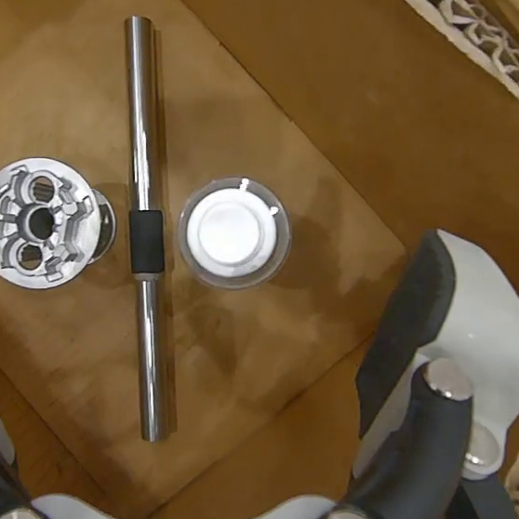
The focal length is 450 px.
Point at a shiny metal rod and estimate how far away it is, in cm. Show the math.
Location: (148, 263)
Endpoints: (135, 16), (158, 440)
Apparent span = sqrt((158 - 135)**2 + (440 - 16)**2) = 425 px
Physical span ~ 23.1 cm
Depth = focal length * physical span / apparent span = 450 * 23.1 / 425 = 24.5 cm
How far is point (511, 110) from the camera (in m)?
0.10
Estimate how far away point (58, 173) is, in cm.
21.0
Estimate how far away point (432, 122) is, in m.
0.13
